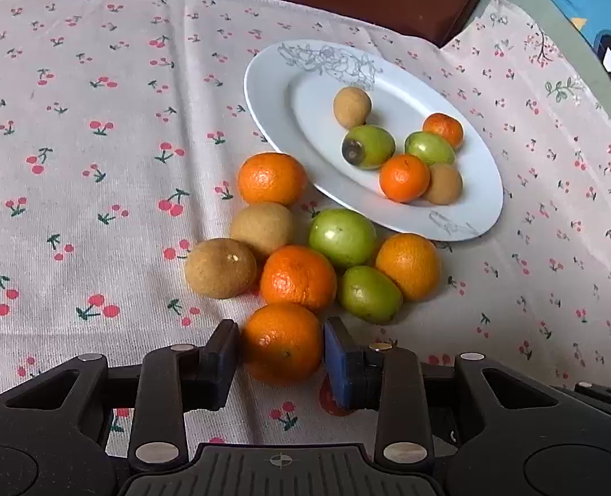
estimated depth of the spot at pixel (466, 146): 0.319 m
the white plate at pixel (282, 102) depth from viewpoint: 0.263 m
the spot at pixel (29, 372) or the spot at pixel (437, 152) farther away: the spot at pixel (437, 152)
the spot at pixel (291, 110) range from camera: 0.263 m
